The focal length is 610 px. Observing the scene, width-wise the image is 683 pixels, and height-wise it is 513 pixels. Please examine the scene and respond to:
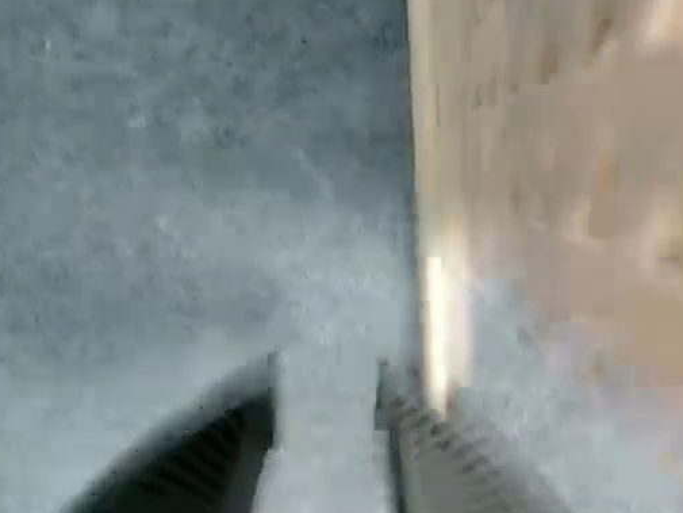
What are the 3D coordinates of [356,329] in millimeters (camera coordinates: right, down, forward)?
(3, 16, 134)

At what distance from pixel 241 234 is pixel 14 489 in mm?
92

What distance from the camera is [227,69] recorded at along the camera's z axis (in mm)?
115

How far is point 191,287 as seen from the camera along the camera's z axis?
130mm

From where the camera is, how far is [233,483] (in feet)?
0.318

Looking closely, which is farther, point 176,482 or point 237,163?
point 237,163

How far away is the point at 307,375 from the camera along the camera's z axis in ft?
0.451

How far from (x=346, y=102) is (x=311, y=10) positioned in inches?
0.68

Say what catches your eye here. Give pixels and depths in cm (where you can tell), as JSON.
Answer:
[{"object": "basket wall", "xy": [580, 157]}, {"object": "pale chopstick", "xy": [433, 321], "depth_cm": 13.4}]

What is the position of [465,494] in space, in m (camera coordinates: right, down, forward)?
(0.018, 0.034, 0.088)

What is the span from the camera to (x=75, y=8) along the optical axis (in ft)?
0.364

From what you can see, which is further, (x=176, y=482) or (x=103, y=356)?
(x=103, y=356)

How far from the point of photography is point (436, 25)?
11.2cm

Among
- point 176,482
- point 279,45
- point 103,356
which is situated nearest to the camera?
point 176,482

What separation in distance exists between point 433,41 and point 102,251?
7.8 centimetres

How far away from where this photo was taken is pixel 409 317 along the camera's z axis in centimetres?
13.3

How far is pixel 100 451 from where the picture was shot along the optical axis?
145 mm
